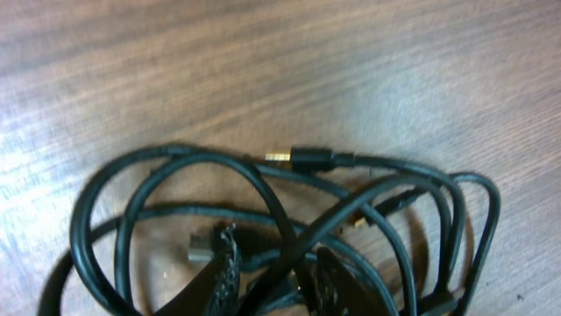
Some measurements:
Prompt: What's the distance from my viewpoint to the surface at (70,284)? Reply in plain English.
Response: The surface at (70,284) sits 0.122 metres from the camera.

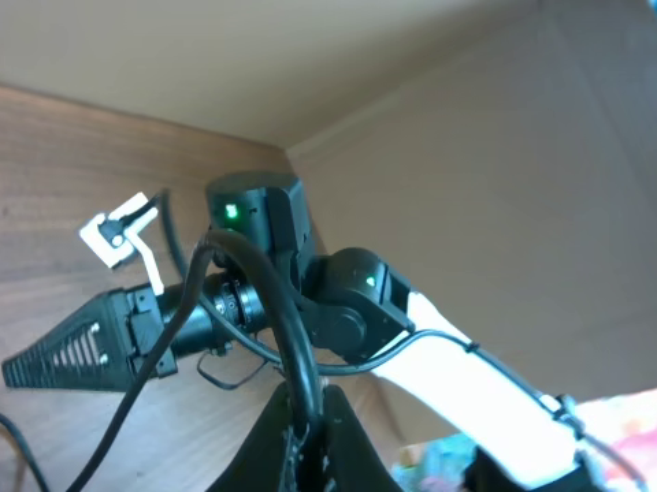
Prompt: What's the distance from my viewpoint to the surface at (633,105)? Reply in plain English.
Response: The surface at (633,105) sits 0.846 metres from the camera.

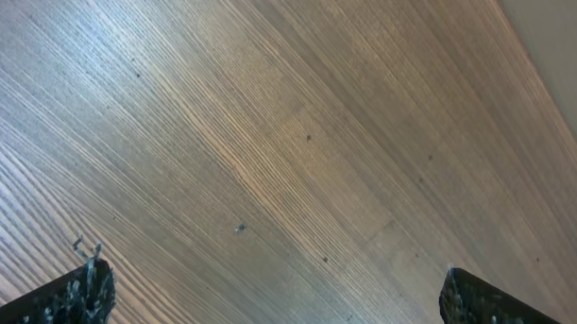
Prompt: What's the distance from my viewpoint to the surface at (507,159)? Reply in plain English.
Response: The surface at (507,159) sits 0.444 metres from the camera.

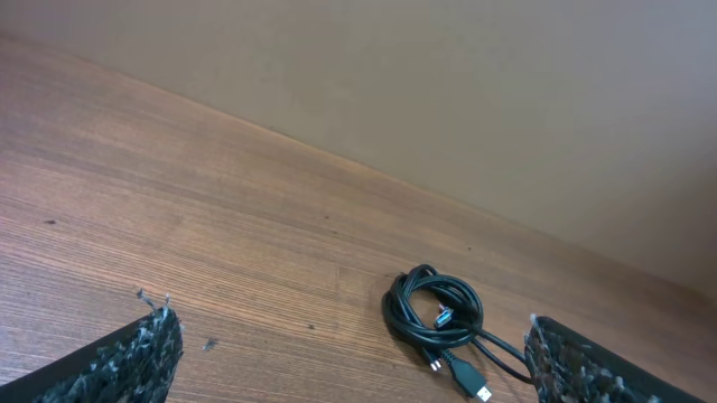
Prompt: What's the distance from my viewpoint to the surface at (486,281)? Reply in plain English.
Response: The surface at (486,281) sits 0.485 metres from the camera.

